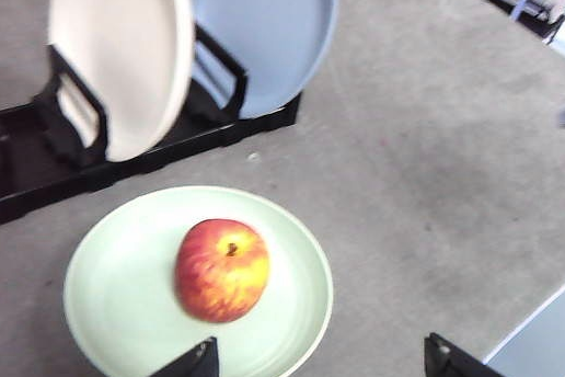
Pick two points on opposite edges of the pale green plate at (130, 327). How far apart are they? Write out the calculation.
Physical span: about 20.0 cm
Edge pixels: (68, 269), (329, 312)
Apparent span = sqrt((329 - 68)^2 + (312 - 269)^2) = 265 px
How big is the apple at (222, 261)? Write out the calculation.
Physical span: about 7.7 cm
Edge pixels: (222, 219), (222, 321)
Apparent span = 321 - 219 = 102 px
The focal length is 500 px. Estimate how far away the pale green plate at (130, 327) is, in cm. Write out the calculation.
Distance from the camera = focal length * physical span / apparent span = 500 * 20.0 / 265 = 37.7 cm
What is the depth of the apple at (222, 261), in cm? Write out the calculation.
Distance from the camera = focal length * physical span / apparent span = 500 * 7.7 / 102 = 37.7 cm
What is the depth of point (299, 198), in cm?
50.0
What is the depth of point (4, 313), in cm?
36.5
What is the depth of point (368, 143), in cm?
57.7
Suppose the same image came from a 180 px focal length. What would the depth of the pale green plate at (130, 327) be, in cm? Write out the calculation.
Distance from the camera = focal length * physical span / apparent span = 180 * 20.0 / 265 = 13.6 cm
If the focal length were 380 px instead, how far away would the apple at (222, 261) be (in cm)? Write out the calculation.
Distance from the camera = focal length * physical span / apparent span = 380 * 7.7 / 102 = 28.7 cm
